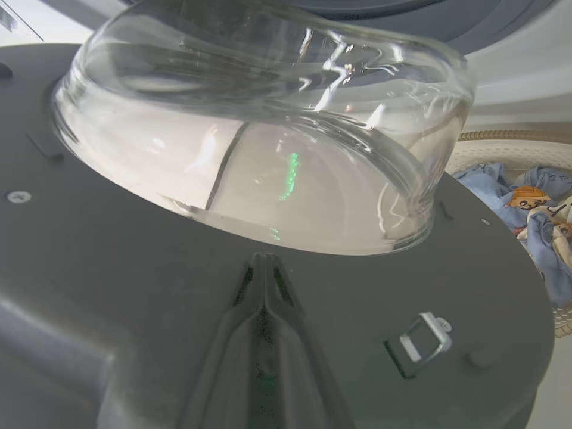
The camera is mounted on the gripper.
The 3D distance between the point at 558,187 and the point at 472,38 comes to 27.7cm.
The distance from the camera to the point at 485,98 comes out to 34.0cm.
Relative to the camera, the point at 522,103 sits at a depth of 33.0cm.
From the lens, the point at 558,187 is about 41.7cm away.
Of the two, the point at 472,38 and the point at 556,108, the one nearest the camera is the point at 472,38.
